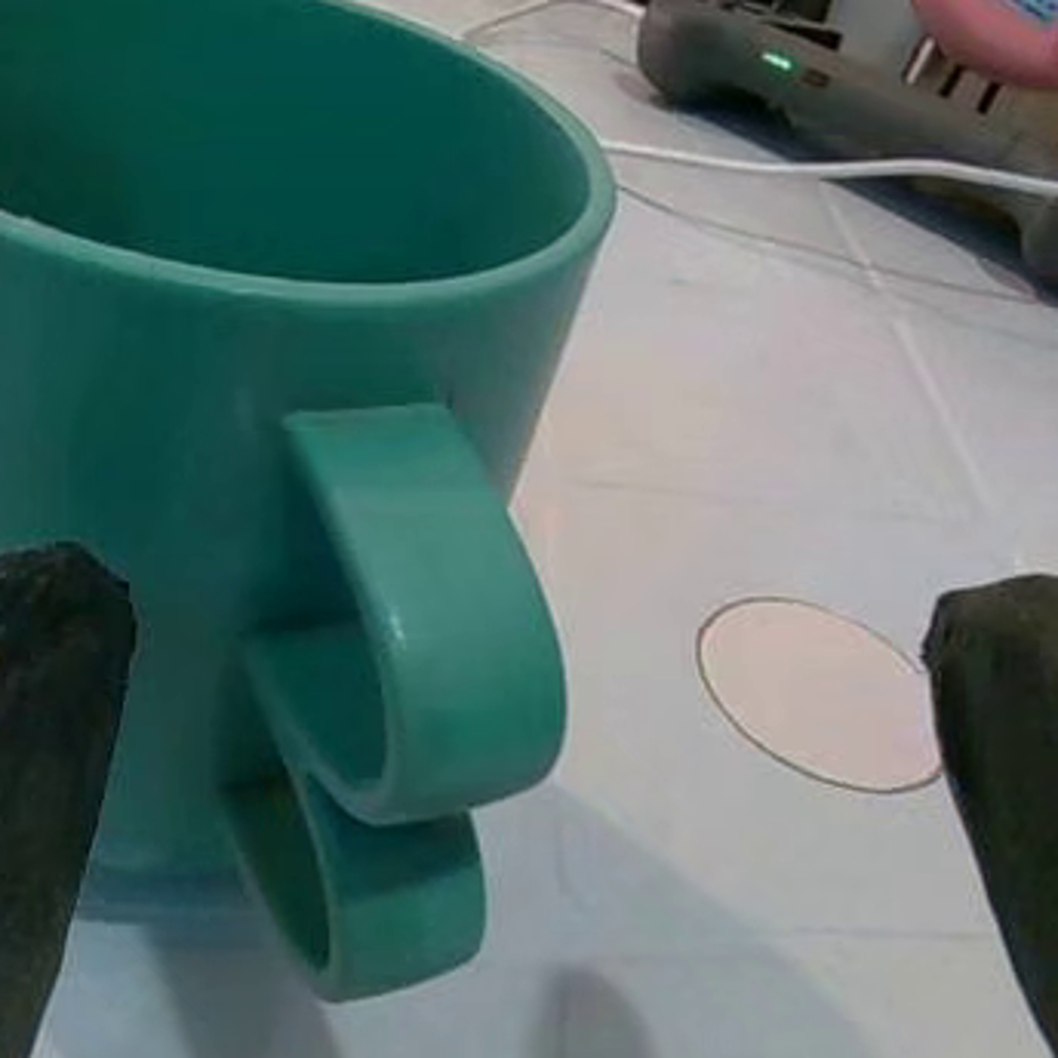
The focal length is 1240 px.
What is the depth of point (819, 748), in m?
0.21
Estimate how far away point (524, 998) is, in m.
0.16
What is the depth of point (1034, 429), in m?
0.32
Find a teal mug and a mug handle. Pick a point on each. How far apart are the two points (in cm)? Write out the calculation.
Teal mug: at (226, 278), depth: about 9.3 cm
Mug handle: at (410, 715), depth: about 8.8 cm
Gap across the image: about 3.5 cm
Depth gap = 9.3 - 8.8 = 0.5 cm
Distance = sqrt(gap across the image^2 + depth gap^2) = sqrt(3.5^2 + 0.5^2) = 3.5 cm
